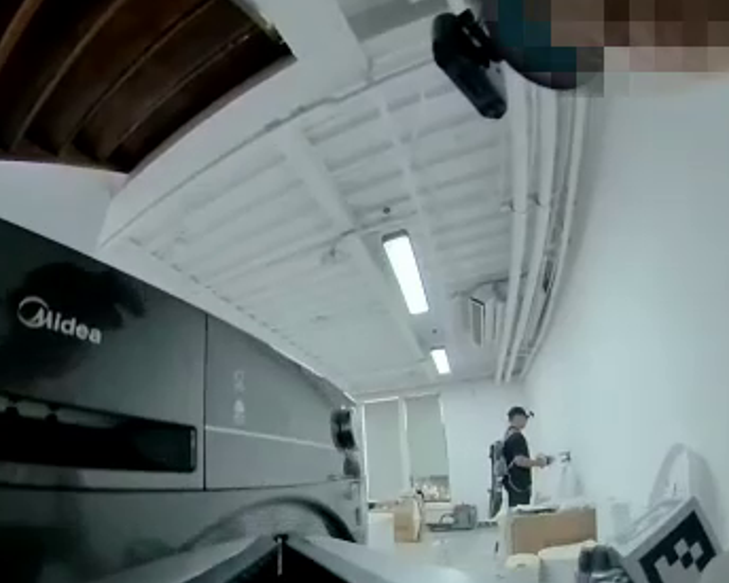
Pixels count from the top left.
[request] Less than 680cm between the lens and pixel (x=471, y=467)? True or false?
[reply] true
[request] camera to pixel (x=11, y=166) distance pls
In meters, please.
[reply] 0.987m
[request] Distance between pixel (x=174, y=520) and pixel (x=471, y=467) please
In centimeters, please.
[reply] 565.8cm
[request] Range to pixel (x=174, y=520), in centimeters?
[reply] 12.4cm
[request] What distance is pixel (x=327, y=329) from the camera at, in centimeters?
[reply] 413.1cm
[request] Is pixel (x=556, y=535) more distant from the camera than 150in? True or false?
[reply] false
